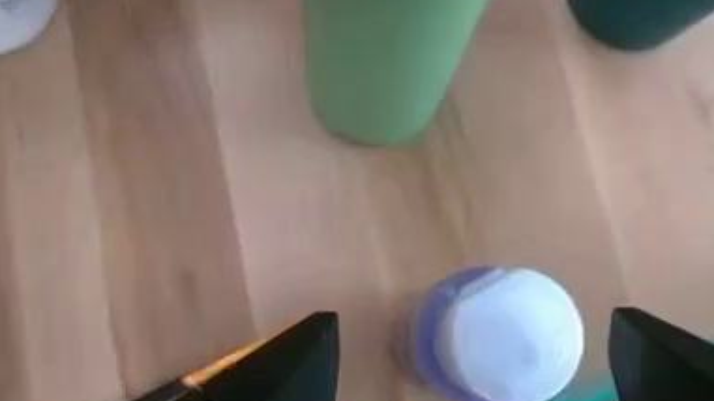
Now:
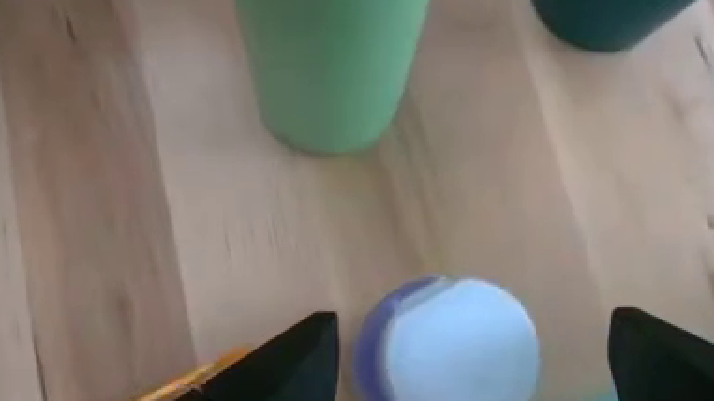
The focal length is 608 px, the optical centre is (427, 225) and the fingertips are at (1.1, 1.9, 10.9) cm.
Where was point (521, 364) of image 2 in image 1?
[568, 340]
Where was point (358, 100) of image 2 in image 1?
[409, 99]
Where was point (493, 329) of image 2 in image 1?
[544, 312]
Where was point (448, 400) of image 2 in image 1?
[506, 372]
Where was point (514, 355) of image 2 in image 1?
[561, 333]
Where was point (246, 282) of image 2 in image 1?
[301, 259]
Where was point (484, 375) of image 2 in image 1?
[535, 349]
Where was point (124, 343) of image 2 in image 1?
[190, 314]
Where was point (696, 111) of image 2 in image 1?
out of view
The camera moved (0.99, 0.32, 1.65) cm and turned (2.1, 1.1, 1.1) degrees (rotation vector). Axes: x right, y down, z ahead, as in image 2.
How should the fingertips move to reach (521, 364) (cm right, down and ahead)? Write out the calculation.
Same point in image 1: (568, 340)
Lens distortion: small
With the camera's turn undone = (568, 340) rotated by (-2.1, -1.1, -1.1) degrees = (559, 360)
Shift in x = 559 − 521 = 38 px
Pixels from centre = 559 − 427 = 132 px
Depth = (focal length × move right − pixels from centre × move ahead) ÷ shift = (608 × 0.99 − 132 × 1.65) ÷ 38 = (601.92 − 217.8) ÷ 38 = 384.12 ÷ 38 = 10.1 cm
Right of the camera = (x − centre x) × depth ÷ focal length = (521 − 427) × 10.1 ÷ 608 = 1.6 cm
Down from the camera = (y − centre y) × depth ÷ focal length = (364 − 225) × 10.1 ÷ 608 = 2.3 cm
Offset = (right, down, depth) − fingertips = (1.6, 2.3, 10.1) − (1.1, 1.9, 10.9) = (0.5, 0.4, -0.8) cm
Would the fingertips close on that exact spot? yes
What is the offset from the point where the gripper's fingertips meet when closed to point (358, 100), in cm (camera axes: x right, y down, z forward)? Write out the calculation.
Same point in image 1: (409, 99)
Lens distortion: small
With the camera's turn undone = (409, 99) rotated by (-2.1, -1.1, -1.1) degrees = (395, 122)
Shift in x = 395 − 358 = 37 px
Pixels from centre = 395 − 427 = -32 px
Depth = (focal length × move right − pixels from centre × move ahead) ÷ shift = (608 × 0.99 − (-32) × 1.65) ÷ 37 = (601.92 − (-52.8)) ÷ 37 = 654.72 ÷ 37 = 17.7 cm
Right of the camera = (x − centre x) × depth ÷ focal length = (358 − 427) × 17.7 ÷ 608 = -2.0 cm
Down from the camera = (y − centre y) × depth ÷ focal length = (100 − 225) × 17.7 ÷ 608 = -3.6 cm
Offset = (right, down, depth) − fingertips = (-2.0, -3.6, 17.7) − (1.1, 1.9, 10.9) = (-3.1, -5.5, 6.8) cm
Would the fingertips close on that exact spot? no
